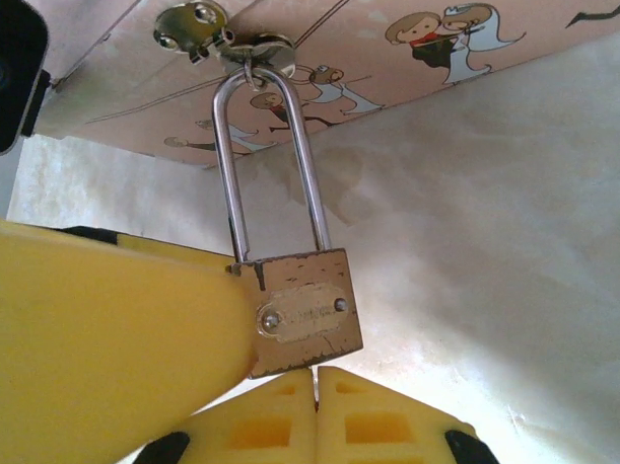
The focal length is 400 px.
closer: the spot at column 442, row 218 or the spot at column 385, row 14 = The spot at column 385, row 14
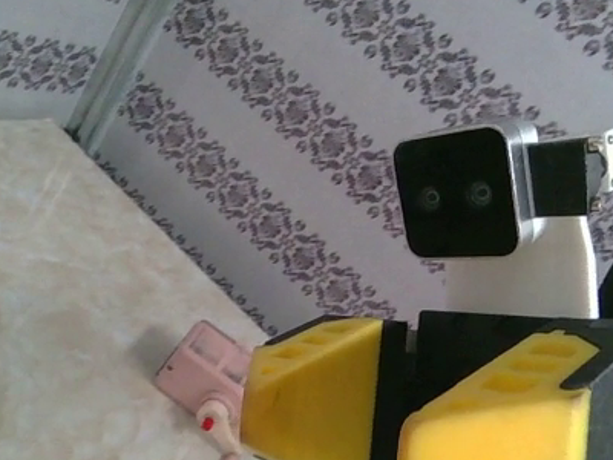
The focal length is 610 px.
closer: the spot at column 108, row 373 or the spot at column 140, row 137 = The spot at column 108, row 373
